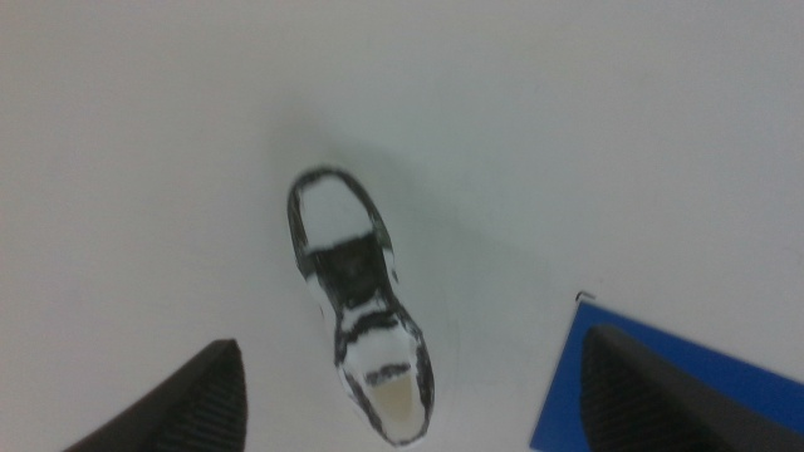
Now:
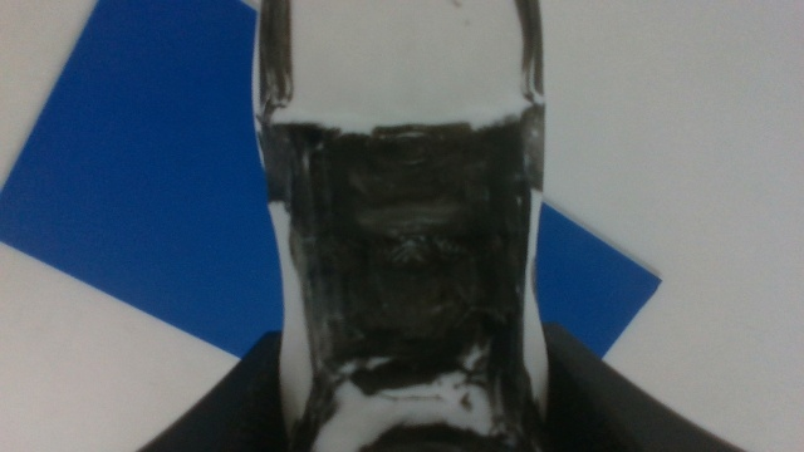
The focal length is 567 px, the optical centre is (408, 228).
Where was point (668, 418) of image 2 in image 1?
on the gripper
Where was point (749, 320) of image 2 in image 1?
out of view
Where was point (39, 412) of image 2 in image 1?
out of view
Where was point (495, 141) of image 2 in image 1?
moved
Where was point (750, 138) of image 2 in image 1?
out of view
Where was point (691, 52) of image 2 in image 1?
out of view
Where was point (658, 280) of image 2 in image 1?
out of view
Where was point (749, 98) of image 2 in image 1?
out of view
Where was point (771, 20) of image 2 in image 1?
out of view
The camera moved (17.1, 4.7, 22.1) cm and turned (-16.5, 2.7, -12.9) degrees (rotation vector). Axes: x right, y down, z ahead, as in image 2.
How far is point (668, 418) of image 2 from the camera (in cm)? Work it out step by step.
Same point in image 1: it moves with the camera, so can't triangulate
Estimated depth ≈ 8.0 cm
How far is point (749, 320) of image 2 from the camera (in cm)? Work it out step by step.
Same point in image 1: out of view, so can't triangulate
Estimated depth ≈ 21.3 cm
